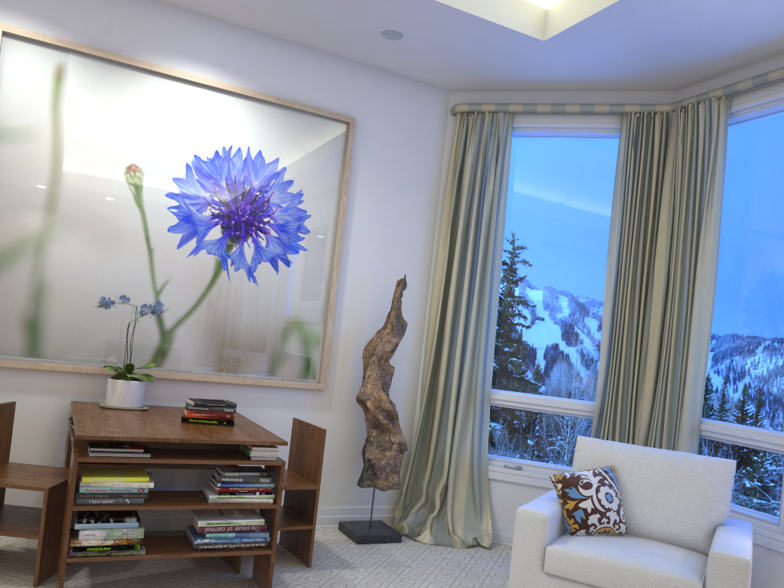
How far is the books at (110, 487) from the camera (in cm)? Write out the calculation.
Opposite edges: (77, 487), (151, 488)
Physical size: about 26.7 cm
Size in pixels = sqrt((151 - 77)^2 + (488 - 487)^2) = 74 px
Focal length: about 680 px
Depth = focal length * physical size / size in pixels = 680 * 26.7 / 74 = 245.4 cm
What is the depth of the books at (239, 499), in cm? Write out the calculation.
Opposite edges: (206, 498), (274, 498)
Physical size: about 26.4 cm
Size in pixels = 274 - 206 = 68 px
Depth = focal length * physical size / size in pixels = 680 * 26.4 / 68 = 264.0 cm
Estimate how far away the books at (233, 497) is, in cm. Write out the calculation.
Opposite edges: (201, 489), (274, 498)
Physical size: about 28.6 cm
Size in pixels = sqrt((274 - 201)^2 + (498 - 489)^2) = 74 px
Depth = focal length * physical size / size in pixels = 680 * 28.6 / 74 = 262.8 cm
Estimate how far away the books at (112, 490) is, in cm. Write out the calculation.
Opposite edges: (75, 490), (148, 494)
Physical size: about 25.9 cm
Size in pixels = sqrt((148 - 75)^2 + (494 - 490)^2) = 73 px
Depth = focal length * physical size / size in pixels = 680 * 25.9 / 73 = 241.3 cm
